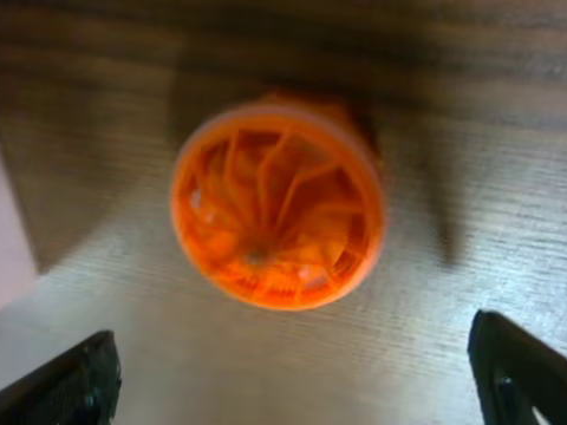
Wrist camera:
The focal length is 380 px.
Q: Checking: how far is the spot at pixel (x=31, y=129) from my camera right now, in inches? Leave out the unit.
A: 4.8
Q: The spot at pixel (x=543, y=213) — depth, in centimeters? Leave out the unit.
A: 9.9
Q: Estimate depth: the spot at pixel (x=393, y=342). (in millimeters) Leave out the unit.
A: 128
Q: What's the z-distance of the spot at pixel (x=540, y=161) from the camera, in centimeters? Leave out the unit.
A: 9.4
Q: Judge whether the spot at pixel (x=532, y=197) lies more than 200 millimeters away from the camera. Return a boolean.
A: False
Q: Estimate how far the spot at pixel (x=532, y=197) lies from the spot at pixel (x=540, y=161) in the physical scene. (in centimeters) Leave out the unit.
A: 1.0
